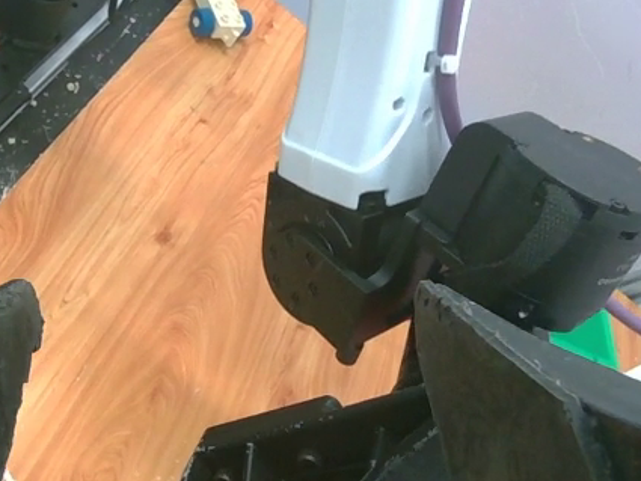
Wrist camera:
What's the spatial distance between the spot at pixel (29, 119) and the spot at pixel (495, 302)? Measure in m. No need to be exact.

0.41 metres

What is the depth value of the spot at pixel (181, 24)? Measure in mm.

628 millimetres

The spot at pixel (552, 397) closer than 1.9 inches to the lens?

No

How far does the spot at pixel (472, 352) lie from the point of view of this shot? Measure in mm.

120 millimetres

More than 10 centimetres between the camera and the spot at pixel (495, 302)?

Yes

